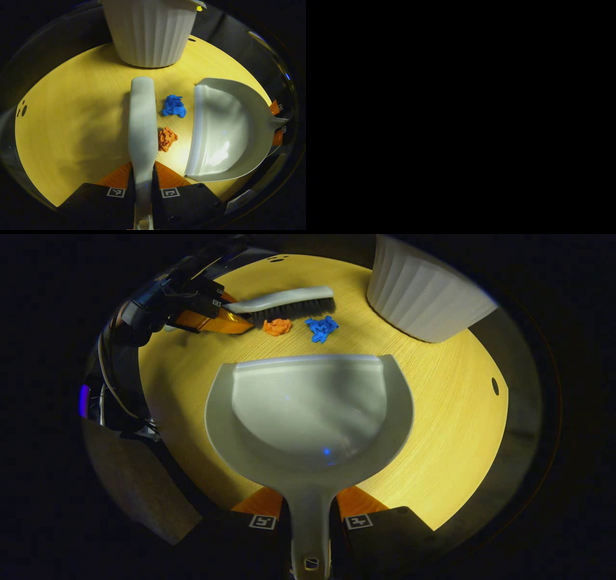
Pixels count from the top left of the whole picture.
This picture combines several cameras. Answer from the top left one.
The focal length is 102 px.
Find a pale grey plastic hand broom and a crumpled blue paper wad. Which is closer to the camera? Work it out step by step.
Pale grey plastic hand broom: pixel (142, 121), depth ≈ 12.1 cm
Crumpled blue paper wad: pixel (174, 106), depth ≈ 16.0 cm
Compare the depths: 12.1 < 16.0
Answer: pale grey plastic hand broom
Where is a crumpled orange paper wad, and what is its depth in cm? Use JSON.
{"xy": [166, 139], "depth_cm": 14.3}
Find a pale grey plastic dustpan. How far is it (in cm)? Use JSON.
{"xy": [224, 130], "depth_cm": 15.0}
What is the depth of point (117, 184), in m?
0.080
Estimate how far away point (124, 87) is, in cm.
19.2
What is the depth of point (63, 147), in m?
0.152
